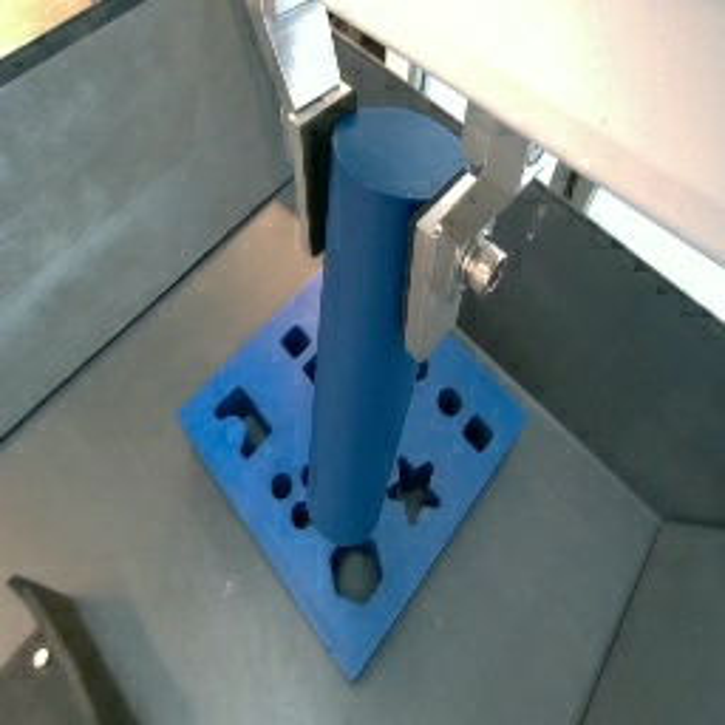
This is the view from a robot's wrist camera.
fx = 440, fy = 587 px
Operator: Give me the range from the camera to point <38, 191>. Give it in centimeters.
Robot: 44.3 cm
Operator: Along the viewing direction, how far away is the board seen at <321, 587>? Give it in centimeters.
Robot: 34.5 cm
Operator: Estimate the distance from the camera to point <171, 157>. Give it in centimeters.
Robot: 50.6 cm
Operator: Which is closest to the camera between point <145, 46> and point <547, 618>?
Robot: point <547, 618>
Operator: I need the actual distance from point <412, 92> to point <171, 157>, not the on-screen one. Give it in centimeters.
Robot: 27.9 cm
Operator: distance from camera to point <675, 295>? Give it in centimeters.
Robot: 33.9 cm
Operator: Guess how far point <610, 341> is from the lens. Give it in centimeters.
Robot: 38.8 cm
